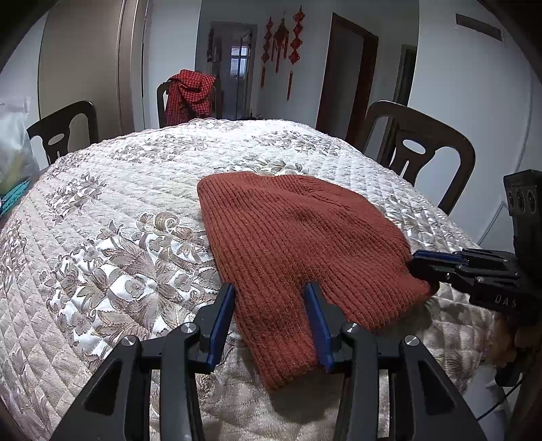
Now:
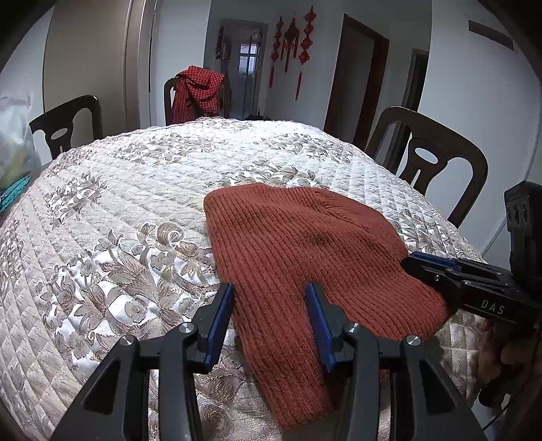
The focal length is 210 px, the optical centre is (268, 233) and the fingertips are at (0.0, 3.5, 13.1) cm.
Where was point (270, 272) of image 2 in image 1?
[257, 241]
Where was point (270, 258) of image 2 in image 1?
[257, 229]
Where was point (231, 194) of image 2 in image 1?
[222, 179]
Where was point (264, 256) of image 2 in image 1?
[252, 228]
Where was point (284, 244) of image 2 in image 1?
[269, 217]
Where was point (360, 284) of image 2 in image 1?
[342, 253]
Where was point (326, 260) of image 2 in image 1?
[308, 232]
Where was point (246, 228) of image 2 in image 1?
[235, 205]
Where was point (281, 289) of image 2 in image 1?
[267, 254]
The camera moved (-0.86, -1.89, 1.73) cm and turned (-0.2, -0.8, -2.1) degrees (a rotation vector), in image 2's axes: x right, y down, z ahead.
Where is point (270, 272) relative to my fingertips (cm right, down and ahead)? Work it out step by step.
Match in image 1: (257, 241)
Lens distortion: small
Without the rotation = (257, 241) rotated by (0.2, 0.8, 2.1) degrees = (260, 240)
Disparity in y = 240 - 272 = -32 px
Pixels from centre = 240 - 233 = 7 px
Depth = (focal length * move down - pixels from centre * move ahead) / disparity = (210 * (-1.89) - 7 * 1.73) / (-32) = (-396.9 - 12.11) / (-32) = -409.01 / (-32) = 12.8 cm
Right of the camera = (x - centre x) * depth / focal length = (270 - 268) * 12.8 / 210 = 0.1 cm
Down from the camera = (y - centre y) * depth / focal length = (272 - 233) * 12.8 / 210 = 2.4 cm
From the fingertips = (right, down, depth) - fingertips = (0.1, 2.4, 12.8) - (0.0, 3.5, 13.1) = (0.1, -1.1, -0.3) cm
Between the fingers? maybe
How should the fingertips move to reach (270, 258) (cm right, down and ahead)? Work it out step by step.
Match in image 1: (257, 229)
Lens distortion: small
Without the rotation = (257, 229) rotated by (0.2, 0.8, 2.1) degrees = (260, 228)
Disparity in y = 228 - 258 = -30 px
Pixels from centre = 228 - 233 = -5 px
Depth = (focal length * move down - pixels from centre * move ahead) / disparity = (210 * (-1.89) - (-5) * 1.73) / (-30) = (-396.9 - (-8.65)) / (-30) = -388.25 / (-30) = 12.9 cm
Right of the camera = (x - centre x) * depth / focal length = (270 - 268) * 12.9 / 210 = 0.1 cm
Down from the camera = (y - centre y) * depth / focal length = (258 - 233) * 12.9 / 210 = 1.5 cm
From the fingertips = (right, down, depth) - fingertips = (0.1, 1.5, 12.9) - (0.0, 3.5, 13.1) = (0.1, -2.0, -0.2) cm
Between the fingers? no
